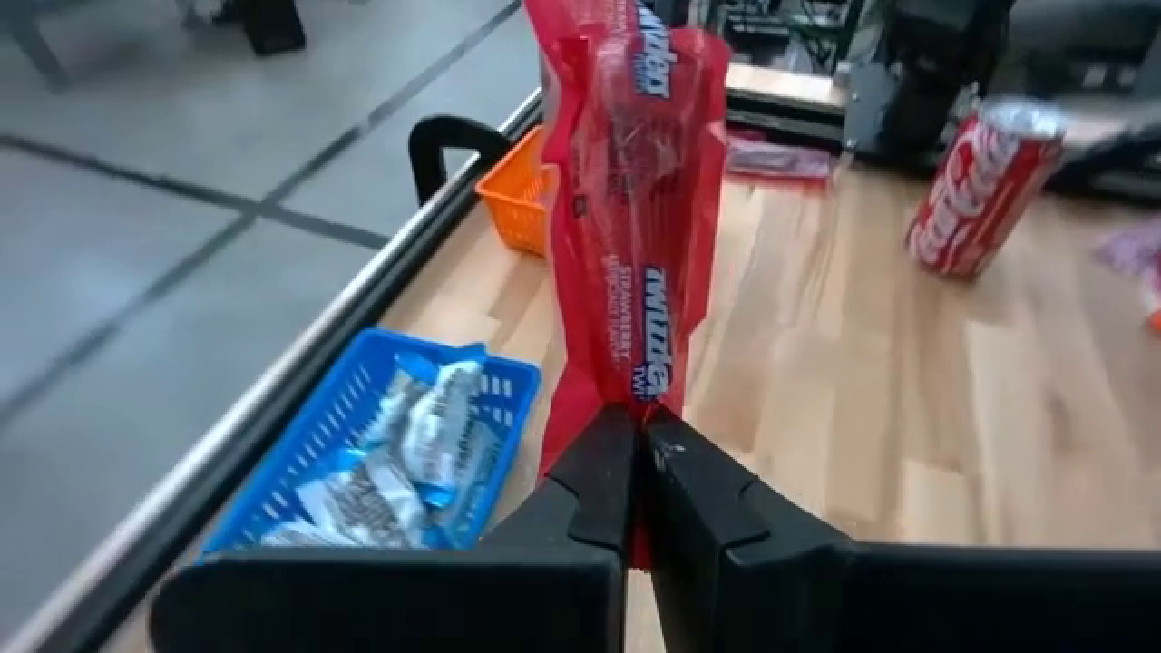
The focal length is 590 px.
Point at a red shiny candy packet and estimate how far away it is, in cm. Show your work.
Pixel: (635, 93)
Endpoints: (548, 235), (715, 230)
Apparent size = sqrt((715 - 548)**2 + (235 - 230)**2) = 167 px
Actual size ~ 3.2 cm
Distance = focal length * actual size / apparent size = 590 * 3.2 / 167 = 11.3 cm
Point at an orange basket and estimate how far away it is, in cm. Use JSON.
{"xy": [517, 205], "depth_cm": 44.2}
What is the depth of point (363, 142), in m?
2.295
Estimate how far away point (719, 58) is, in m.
0.116
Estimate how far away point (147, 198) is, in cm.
203.1
